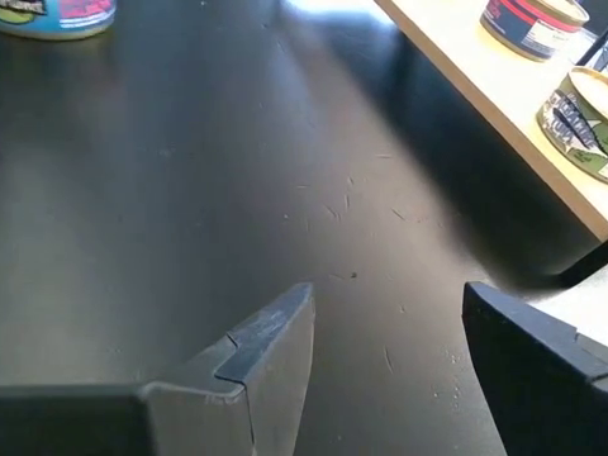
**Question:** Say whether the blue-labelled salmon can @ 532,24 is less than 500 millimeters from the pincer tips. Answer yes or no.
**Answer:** Yes.

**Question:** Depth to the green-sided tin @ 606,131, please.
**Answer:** Approximately 242 millimeters.

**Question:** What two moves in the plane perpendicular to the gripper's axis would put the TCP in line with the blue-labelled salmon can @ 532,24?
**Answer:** 135 millimeters right / 95 millimeters up.

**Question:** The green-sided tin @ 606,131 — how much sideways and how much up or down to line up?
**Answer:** 137 millimeters right / 25 millimeters up.

